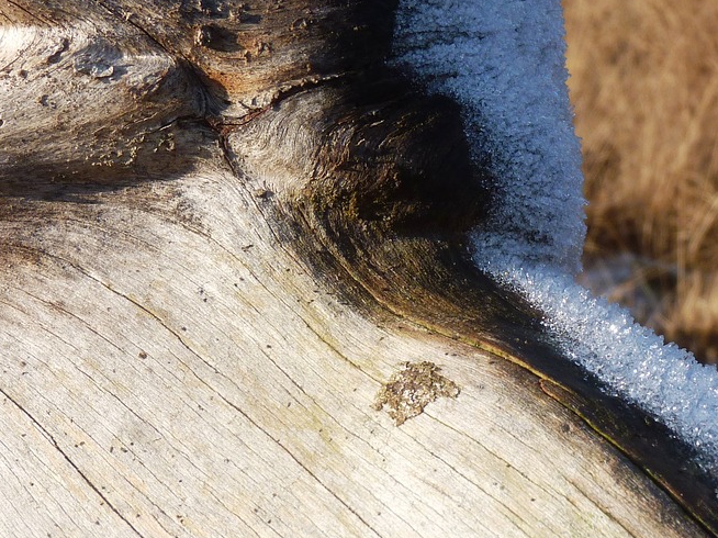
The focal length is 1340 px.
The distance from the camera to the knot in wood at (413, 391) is 341 mm.
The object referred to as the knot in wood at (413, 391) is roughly 20 mm long.
